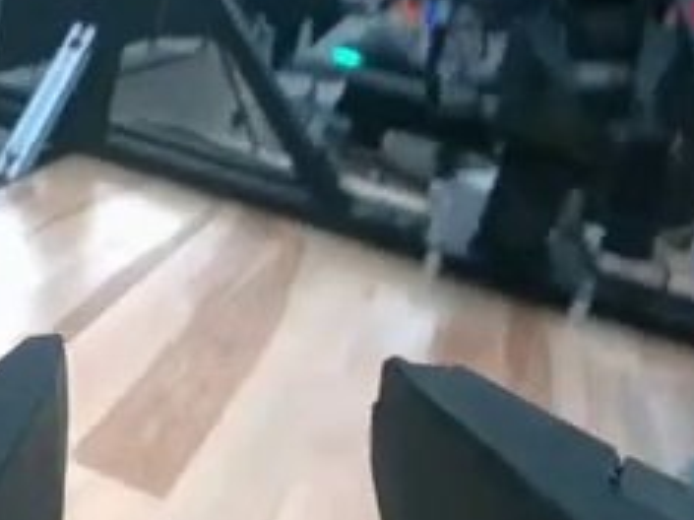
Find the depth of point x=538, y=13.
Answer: 57.6 centimeters
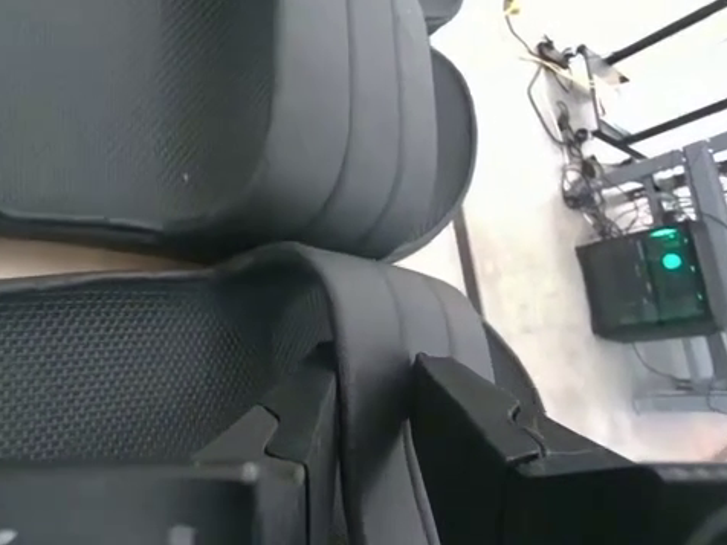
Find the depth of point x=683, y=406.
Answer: 248.6 centimeters
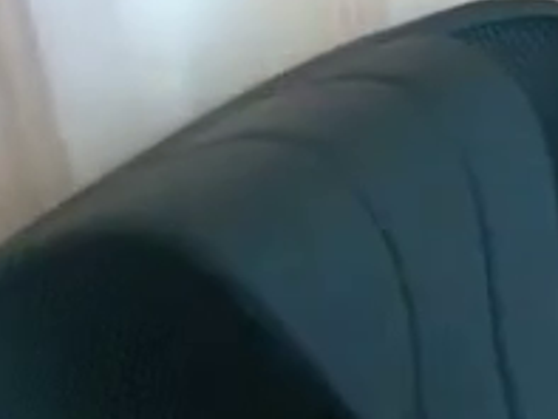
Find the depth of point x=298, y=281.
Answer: 10.9 centimeters
